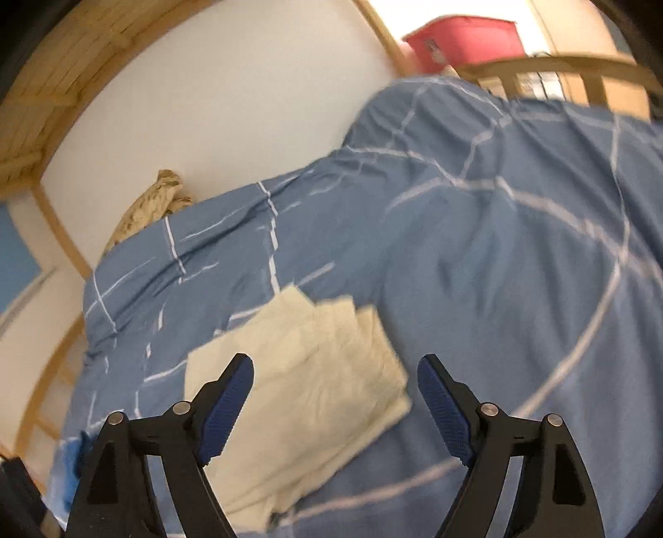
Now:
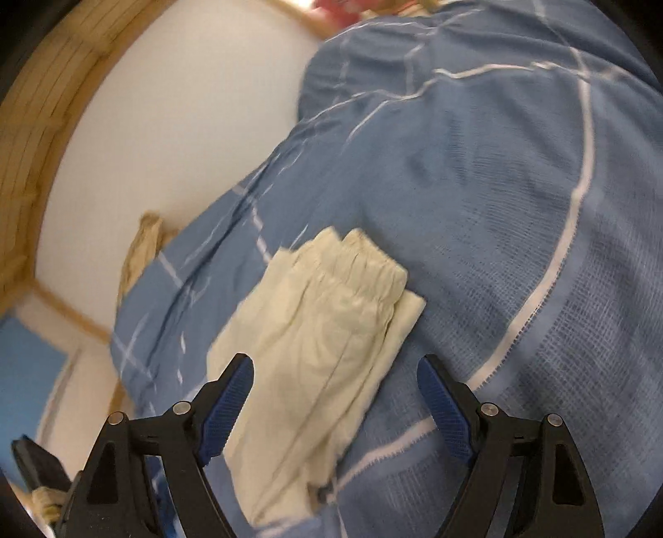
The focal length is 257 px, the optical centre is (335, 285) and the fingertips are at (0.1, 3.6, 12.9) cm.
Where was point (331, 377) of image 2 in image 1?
[317, 436]
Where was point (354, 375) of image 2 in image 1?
[338, 442]
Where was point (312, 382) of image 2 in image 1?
[301, 435]
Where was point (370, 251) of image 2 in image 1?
[379, 345]
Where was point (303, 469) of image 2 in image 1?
[272, 496]
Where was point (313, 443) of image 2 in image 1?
[286, 481]
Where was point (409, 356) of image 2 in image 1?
[385, 442]
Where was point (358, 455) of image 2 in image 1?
[320, 500]
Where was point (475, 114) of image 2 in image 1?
[514, 251]
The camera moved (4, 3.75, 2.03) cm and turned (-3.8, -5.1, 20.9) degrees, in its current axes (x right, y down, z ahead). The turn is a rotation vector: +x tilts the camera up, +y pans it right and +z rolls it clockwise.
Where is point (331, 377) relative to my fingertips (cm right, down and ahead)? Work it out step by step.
In image 1: (317, 436)
Lens distortion: too large to triangulate
Depth by eye ≈ 13.2 cm
Right of the camera ≈ -0.2 cm
Down from the camera ≈ 5.0 cm
From the fingertips = (right, down, depth) - fingertips = (-0.2, 5.0, 13.2) - (0.1, 3.6, 12.9) = (-0.3, 1.4, 0.3) cm
Is that point where the fingertips would close? maybe
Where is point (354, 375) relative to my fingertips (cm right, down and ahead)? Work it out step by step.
In image 1: (338, 442)
Lens distortion: too large to triangulate
Depth by eye ≈ 12.9 cm
Right of the camera ≈ 1.0 cm
Down from the camera ≈ 4.7 cm
From the fingertips = (right, down, depth) - fingertips = (1.0, 4.7, 12.9) - (0.1, 3.6, 12.9) = (0.9, 1.1, 0.0) cm
Is that point where the fingertips would close? maybe
